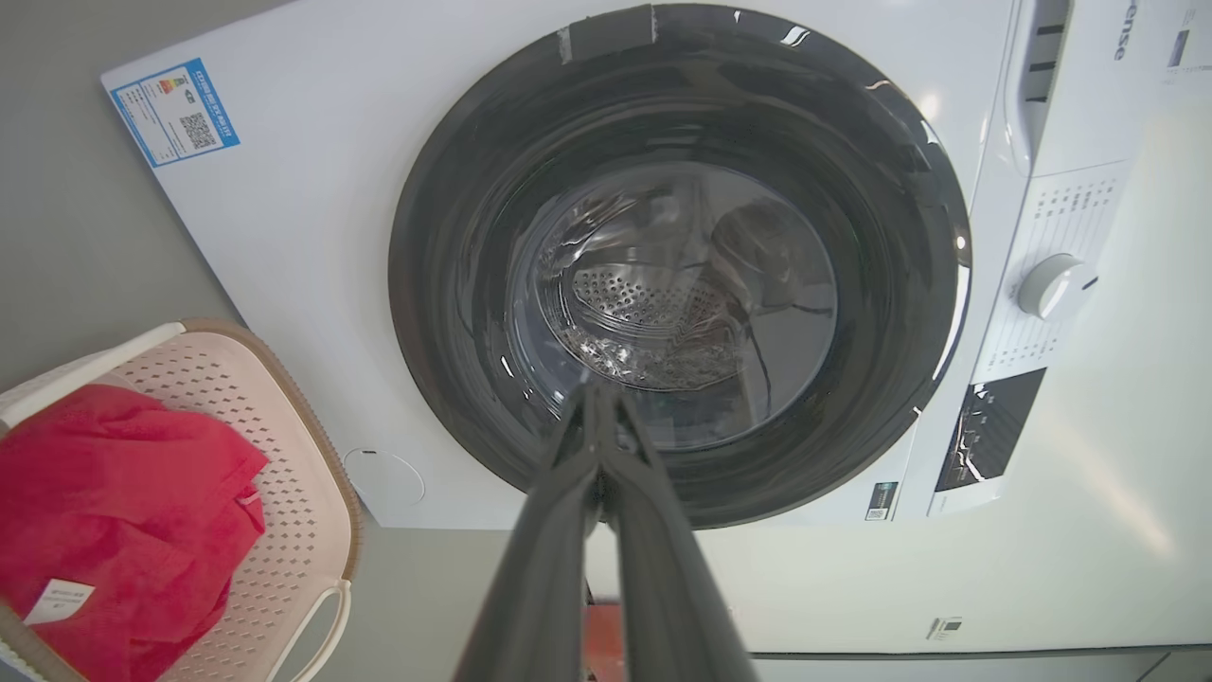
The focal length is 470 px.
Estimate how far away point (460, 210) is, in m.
0.424
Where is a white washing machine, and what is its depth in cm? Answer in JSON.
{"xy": [885, 176], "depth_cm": 37.0}
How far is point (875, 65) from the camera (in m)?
0.354
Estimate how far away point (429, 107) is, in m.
0.404
